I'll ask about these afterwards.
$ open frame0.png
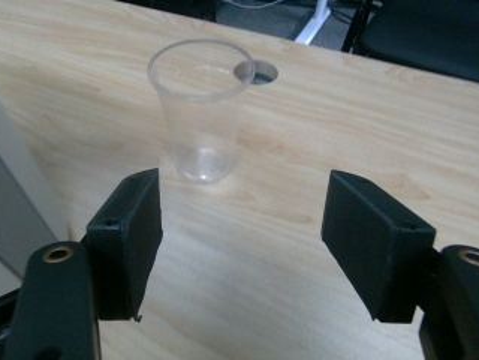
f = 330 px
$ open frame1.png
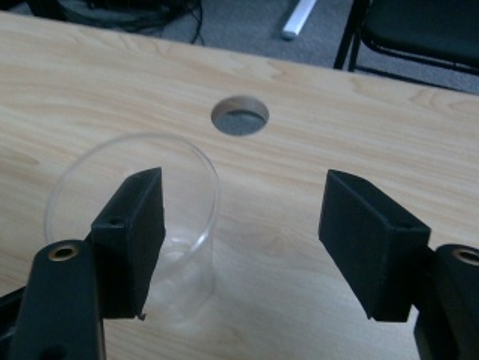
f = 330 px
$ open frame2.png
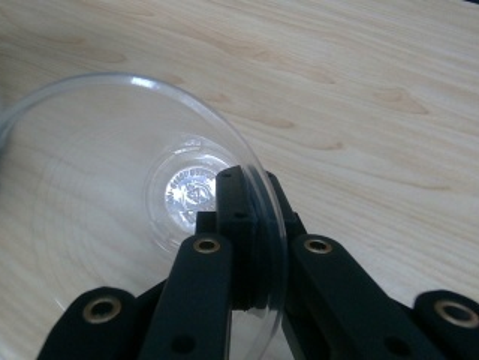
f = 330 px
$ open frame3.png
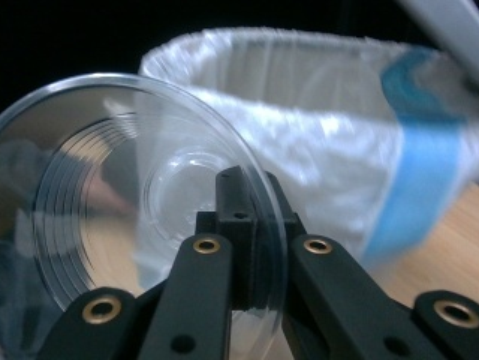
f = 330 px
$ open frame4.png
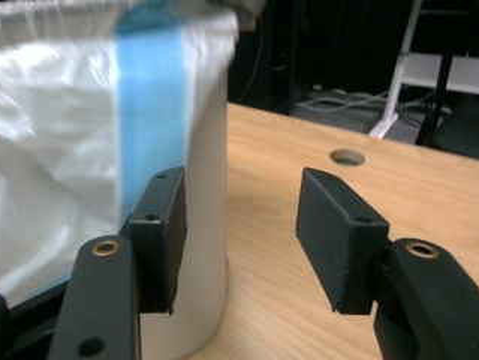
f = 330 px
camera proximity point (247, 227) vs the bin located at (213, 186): The bin located at (213, 186).
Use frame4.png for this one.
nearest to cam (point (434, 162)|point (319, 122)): Point (434, 162).
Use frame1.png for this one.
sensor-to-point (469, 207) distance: 23.2 centimetres.
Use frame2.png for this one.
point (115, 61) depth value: 23.7 centimetres.
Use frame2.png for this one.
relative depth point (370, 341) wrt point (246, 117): -16.8 centimetres.
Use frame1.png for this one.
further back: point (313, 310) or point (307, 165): Point (307, 165).
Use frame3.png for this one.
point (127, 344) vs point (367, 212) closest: Point (127, 344).
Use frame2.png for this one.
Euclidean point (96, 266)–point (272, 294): 10.1 centimetres.
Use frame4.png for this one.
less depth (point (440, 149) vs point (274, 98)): Point (440, 149).
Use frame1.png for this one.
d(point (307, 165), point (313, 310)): 10.5 centimetres.
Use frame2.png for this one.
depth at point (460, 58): 28.5 centimetres.
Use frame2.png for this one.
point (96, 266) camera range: 14.8 centimetres.
